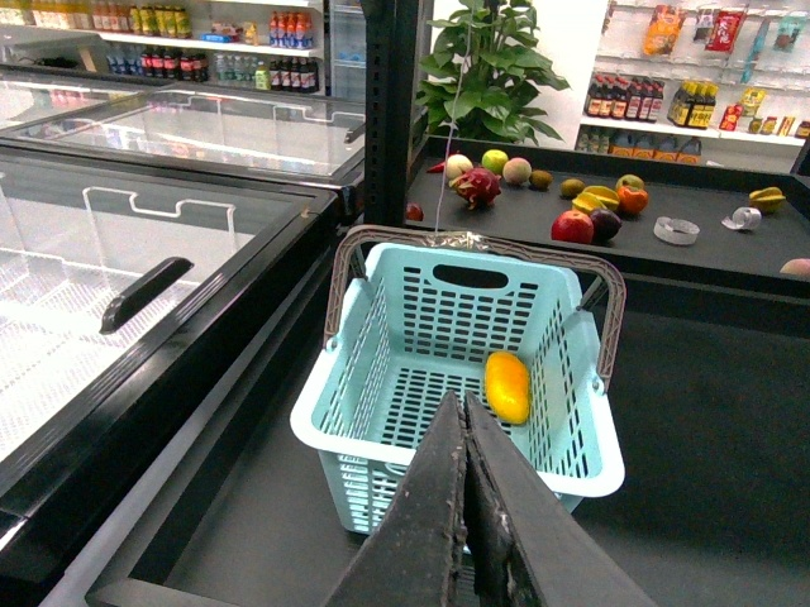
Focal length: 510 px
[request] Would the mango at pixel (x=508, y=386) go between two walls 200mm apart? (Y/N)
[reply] Y
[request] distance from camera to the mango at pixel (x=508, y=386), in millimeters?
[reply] Maybe 699mm.
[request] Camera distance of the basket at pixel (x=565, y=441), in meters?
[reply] It's roughly 0.520m from the lens.
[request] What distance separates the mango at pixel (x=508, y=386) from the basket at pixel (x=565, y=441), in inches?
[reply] ~7.2in
